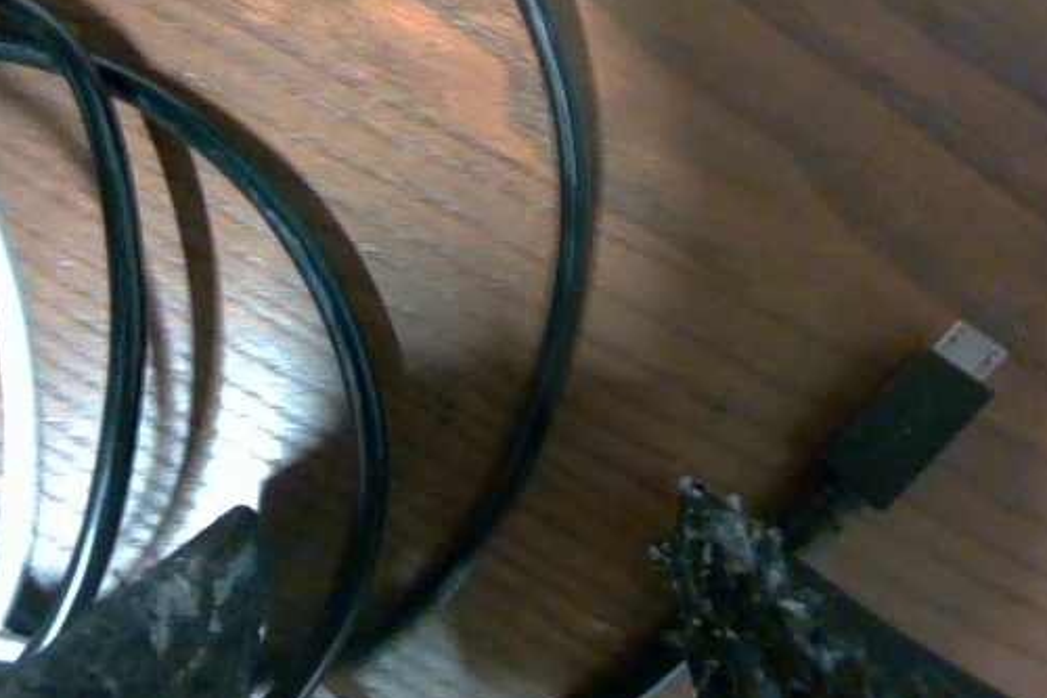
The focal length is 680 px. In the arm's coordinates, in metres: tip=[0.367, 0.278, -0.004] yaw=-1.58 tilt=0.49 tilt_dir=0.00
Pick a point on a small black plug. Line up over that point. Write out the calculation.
Small black plug: pixel (907, 428)
Going straight down, the gripper lands at: (451, 573)
Error right in the picture ≈ 0.062 m
Error up in the picture ≈ 0.022 m
Picture right, in the arm's axes = (cos(yaw), sin(yaw)) = (cos(-1.58), sin(-1.58)) = (-0.009, -1.000)
Picture up, in the arm's axes = (-sin(yaw), cos(yaw)) = (1.000, -0.009)
Move = error right × picture right + error up × picture up = 0.062 × (-0.009, -1.000) + 0.022 × (1.000, -0.009) = (0.021, -0.062) m
New position = tip + move = (0.367, 0.278) + (0.021, -0.062) = (0.388, 0.216) m
Distance to move = √(0.021² + (-0.062)²) = 0.065 m
Lined up before the move (within 0.02 m)? 0.065 ≥ 0.02, so no
